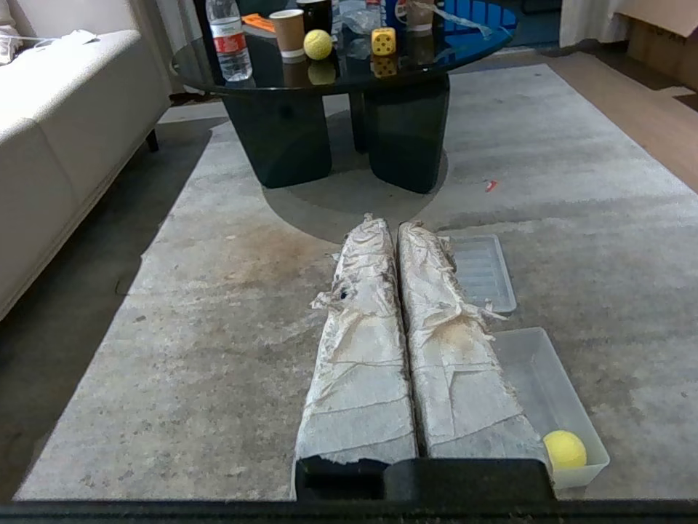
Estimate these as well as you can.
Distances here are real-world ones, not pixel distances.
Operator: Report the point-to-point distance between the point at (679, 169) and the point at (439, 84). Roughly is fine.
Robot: Approximately 793 mm
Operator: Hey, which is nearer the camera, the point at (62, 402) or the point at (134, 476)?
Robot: The point at (134, 476)
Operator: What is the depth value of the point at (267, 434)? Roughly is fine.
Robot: Approximately 833 mm
